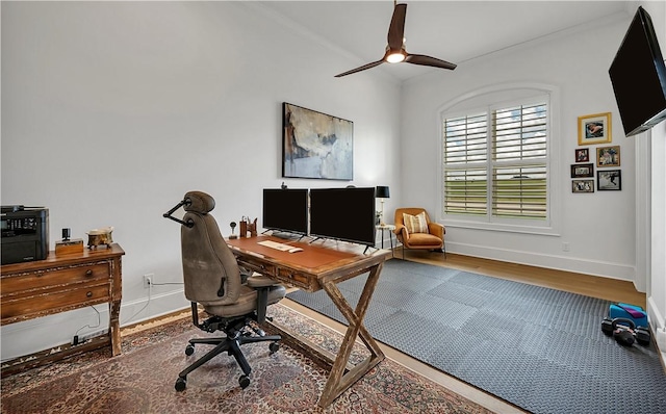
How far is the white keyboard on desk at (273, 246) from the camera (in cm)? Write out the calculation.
Edge pixels: (260, 241), (290, 249)
True size ≈ 25.5 cm
Apparent size = √((290 - 260)² + (249 - 241)²) = 31 px
Focal length ≈ 290 px
Depth = focal length · true size / apparent size = 290 · 25.5 / 31 = 238.5 cm
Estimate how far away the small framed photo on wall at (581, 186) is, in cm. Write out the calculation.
Edge pixels: (571, 186), (594, 186)
True size ≈ 34.0 cm
Apparent size = 594 - 571 = 23 px
Depth = focal length · true size / apparent size = 290 · 34.0 / 23 = 428.7 cm
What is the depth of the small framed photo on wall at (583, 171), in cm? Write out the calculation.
Edge pixels: (570, 171), (593, 170)
True size ≈ 33.8 cm
Apparent size = √((593 - 570)² + (171 - 170)²) = 23 px
Depth = focal length · true size / apparent size = 290 · 33.8 / 23 = 426.2 cm
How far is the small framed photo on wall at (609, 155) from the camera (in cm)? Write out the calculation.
Edge pixels: (596, 156), (620, 156)
True size ≈ 33.0 cm
Apparent size = 620 - 596 = 24 px
Depth = focal length · true size / apparent size = 290 · 33.0 / 24 = 398.8 cm
